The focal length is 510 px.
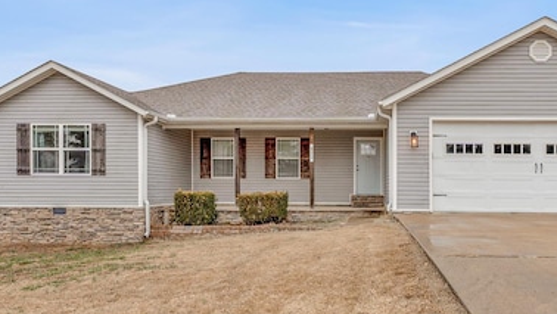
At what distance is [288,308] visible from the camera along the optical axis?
5165 millimetres

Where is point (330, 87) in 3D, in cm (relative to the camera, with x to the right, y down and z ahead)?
(182, -238, 1720)

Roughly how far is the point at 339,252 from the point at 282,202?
6.27 metres

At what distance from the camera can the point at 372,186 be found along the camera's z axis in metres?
15.4

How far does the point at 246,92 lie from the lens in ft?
56.3

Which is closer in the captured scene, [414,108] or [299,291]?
[299,291]

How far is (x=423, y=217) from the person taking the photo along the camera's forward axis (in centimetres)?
1085

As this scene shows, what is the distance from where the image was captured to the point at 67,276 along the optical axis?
867cm

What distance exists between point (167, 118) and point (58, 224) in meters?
3.95

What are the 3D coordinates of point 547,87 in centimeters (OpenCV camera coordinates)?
(641, -165, 1151)

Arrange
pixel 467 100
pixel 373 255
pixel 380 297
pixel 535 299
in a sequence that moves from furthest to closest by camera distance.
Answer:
pixel 467 100, pixel 373 255, pixel 380 297, pixel 535 299

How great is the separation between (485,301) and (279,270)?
3.44 meters

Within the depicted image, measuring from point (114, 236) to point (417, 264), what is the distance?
9740mm

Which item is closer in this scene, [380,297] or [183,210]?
[380,297]

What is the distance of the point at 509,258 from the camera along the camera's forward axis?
5.89 m

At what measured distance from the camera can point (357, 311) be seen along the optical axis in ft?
15.4

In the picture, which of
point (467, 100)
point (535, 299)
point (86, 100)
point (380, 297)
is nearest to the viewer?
point (535, 299)

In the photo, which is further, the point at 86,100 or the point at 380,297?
the point at 86,100

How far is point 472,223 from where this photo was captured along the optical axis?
31.6 ft

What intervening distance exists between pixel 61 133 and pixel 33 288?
7.02 meters

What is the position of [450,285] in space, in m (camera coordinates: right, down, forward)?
(1.66, 1.23, 4.77)

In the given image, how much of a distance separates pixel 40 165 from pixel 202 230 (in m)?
4.66

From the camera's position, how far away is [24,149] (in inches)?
553
